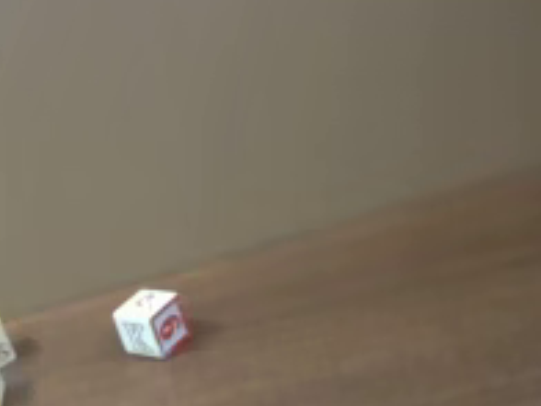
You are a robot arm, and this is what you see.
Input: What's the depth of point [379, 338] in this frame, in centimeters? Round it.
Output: 49 centimeters
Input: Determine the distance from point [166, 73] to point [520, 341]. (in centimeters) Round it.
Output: 28 centimeters
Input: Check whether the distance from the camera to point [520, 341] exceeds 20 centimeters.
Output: yes
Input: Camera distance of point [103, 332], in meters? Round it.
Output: 0.58 meters
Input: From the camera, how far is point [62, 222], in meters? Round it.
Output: 0.63 meters
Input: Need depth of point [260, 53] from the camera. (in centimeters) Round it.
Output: 60 centimeters
